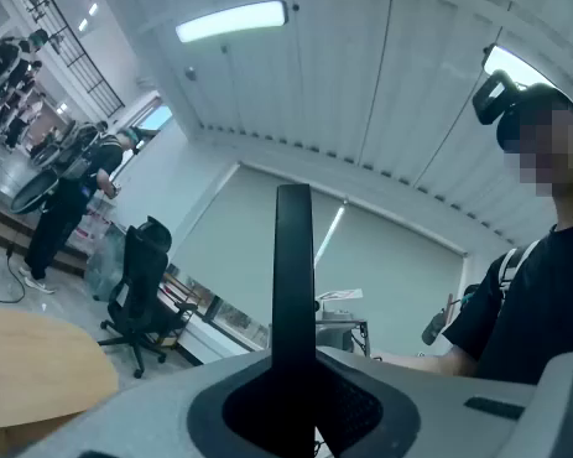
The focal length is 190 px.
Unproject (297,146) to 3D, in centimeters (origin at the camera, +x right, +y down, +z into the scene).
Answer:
(15.2, -115.4, 254.0)

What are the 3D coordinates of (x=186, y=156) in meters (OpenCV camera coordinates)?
(-1.695, -1.266, 2.930)

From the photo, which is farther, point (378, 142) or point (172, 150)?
point (172, 150)

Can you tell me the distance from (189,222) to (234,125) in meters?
1.62

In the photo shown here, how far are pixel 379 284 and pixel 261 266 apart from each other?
1.40 metres

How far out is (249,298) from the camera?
2065 millimetres

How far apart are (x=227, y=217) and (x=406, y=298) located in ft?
8.20

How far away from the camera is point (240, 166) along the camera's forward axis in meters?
2.84

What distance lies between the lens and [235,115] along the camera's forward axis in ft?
8.23

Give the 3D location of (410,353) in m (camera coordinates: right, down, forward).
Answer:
(1.419, 1.379, 1.600)

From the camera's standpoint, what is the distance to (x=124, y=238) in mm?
1662

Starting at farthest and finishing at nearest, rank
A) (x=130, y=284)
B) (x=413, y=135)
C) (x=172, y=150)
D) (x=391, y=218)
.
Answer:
1. (x=172, y=150)
2. (x=391, y=218)
3. (x=413, y=135)
4. (x=130, y=284)

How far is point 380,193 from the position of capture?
216.2 centimetres

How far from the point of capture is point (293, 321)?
0.08 m

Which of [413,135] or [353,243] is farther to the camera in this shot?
[353,243]

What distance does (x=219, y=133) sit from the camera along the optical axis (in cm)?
294.0

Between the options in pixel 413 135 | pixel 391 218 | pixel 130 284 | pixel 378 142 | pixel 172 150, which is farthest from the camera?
pixel 172 150

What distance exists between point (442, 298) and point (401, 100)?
219.5 centimetres

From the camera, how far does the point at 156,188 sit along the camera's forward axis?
2.73 meters

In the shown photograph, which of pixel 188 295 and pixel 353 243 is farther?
pixel 353 243

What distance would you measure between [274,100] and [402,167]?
1663 millimetres

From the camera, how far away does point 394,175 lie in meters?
2.08

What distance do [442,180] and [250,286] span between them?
252.0 cm
